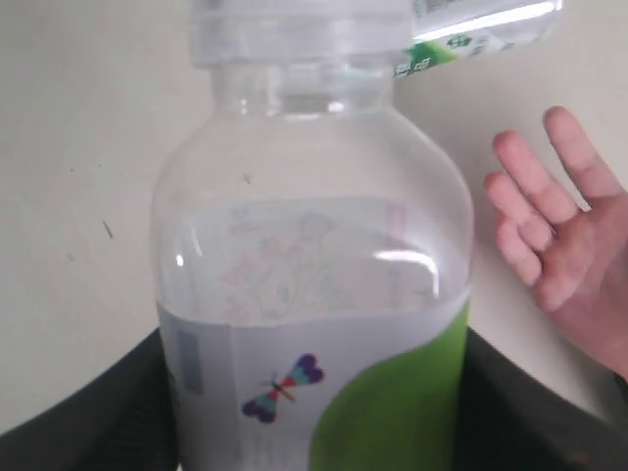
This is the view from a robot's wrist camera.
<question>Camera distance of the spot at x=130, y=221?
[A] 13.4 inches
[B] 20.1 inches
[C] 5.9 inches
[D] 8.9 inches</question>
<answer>[A]</answer>
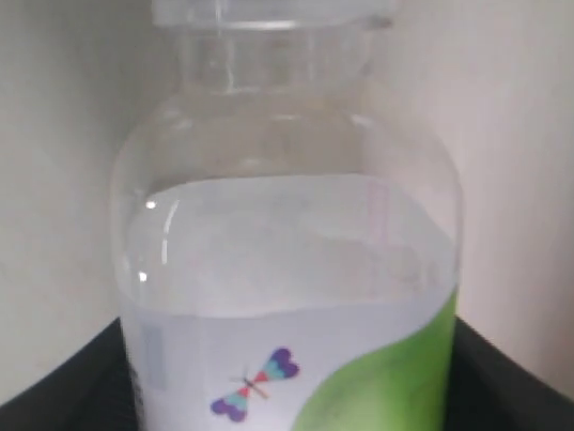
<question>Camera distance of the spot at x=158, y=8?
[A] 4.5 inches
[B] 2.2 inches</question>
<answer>[A]</answer>
